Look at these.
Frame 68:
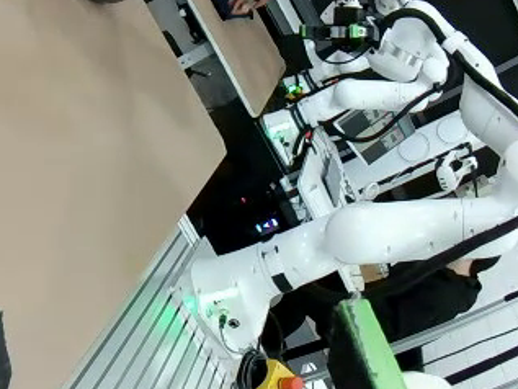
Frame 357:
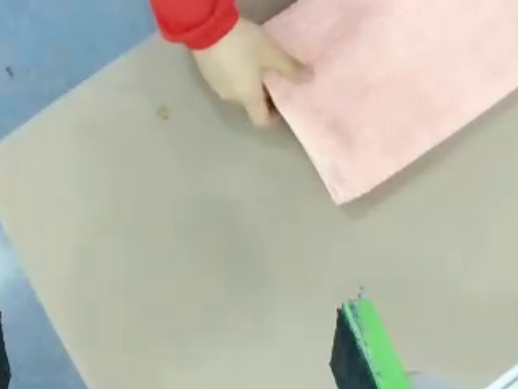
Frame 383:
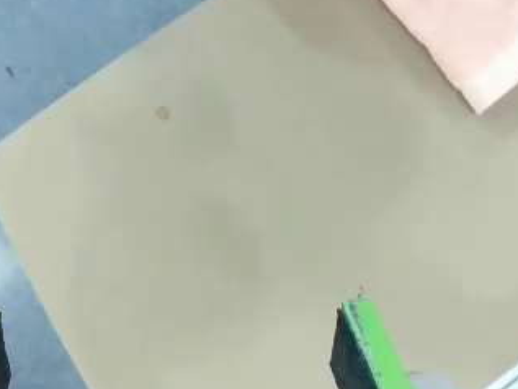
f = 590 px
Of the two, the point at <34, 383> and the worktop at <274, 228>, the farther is the point at <34, 383>.
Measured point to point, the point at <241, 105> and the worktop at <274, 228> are 0.157 m apart.
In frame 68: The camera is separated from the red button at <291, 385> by 1.190 m.
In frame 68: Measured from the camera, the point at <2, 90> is 0.621 m away.
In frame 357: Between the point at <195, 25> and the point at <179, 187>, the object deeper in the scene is the point at <179, 187>.
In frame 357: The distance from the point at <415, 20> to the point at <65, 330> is 0.578 m.
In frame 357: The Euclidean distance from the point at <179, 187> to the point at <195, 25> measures 0.207 m.
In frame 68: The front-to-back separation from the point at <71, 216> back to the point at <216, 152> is 0.531 m.
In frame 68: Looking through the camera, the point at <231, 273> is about 1.143 m away.
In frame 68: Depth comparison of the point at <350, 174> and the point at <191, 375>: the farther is the point at <350, 174>.
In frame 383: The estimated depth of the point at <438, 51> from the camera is 0.672 m.
